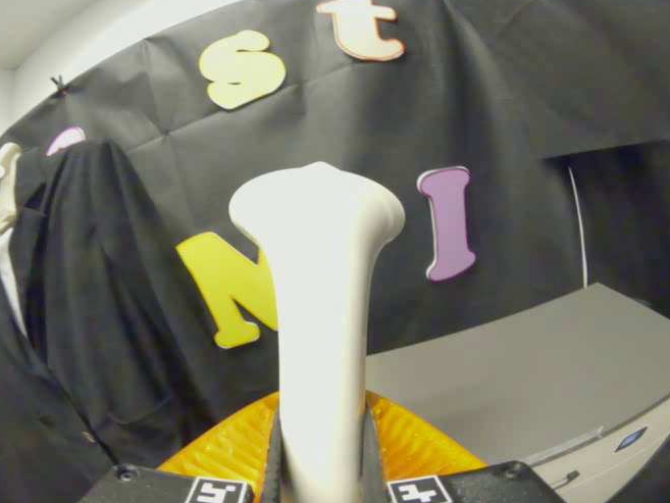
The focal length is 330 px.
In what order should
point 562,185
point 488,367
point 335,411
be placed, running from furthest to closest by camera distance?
point 562,185 > point 488,367 > point 335,411

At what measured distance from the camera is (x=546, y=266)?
67.9cm

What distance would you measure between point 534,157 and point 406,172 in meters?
0.310

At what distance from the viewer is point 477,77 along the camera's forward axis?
2.006 feet

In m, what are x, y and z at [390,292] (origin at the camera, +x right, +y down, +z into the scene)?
(0.130, 0.110, 0.764)

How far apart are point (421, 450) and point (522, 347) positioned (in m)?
0.341

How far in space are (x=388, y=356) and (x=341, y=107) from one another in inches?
23.53

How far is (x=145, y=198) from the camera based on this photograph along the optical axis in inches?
14.69

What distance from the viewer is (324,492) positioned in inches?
3.25

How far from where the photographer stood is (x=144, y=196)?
37.3 centimetres

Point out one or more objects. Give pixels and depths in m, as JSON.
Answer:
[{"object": "steamer", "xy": [317, 320], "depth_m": 0.122}]

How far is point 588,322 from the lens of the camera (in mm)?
326

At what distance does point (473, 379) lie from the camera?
326 mm

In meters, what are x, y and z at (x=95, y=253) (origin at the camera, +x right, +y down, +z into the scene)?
(-0.266, -0.001, 0.294)

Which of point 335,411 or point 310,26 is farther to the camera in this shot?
point 310,26

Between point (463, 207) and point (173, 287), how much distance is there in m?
0.635

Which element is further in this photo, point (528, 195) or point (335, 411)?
point (528, 195)

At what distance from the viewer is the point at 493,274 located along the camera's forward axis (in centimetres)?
74.8
